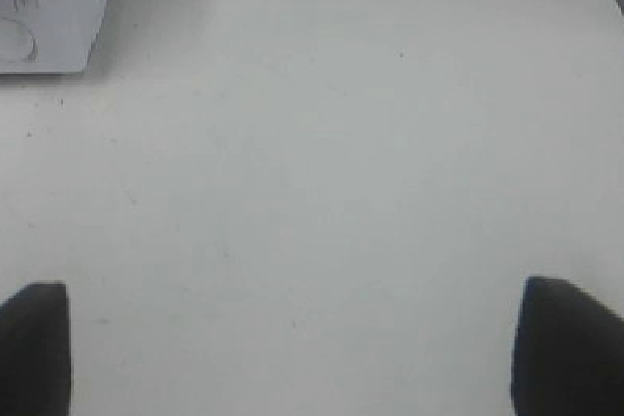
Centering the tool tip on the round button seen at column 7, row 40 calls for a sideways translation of 17.6 cm left.
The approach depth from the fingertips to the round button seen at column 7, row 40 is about 40.0 cm.
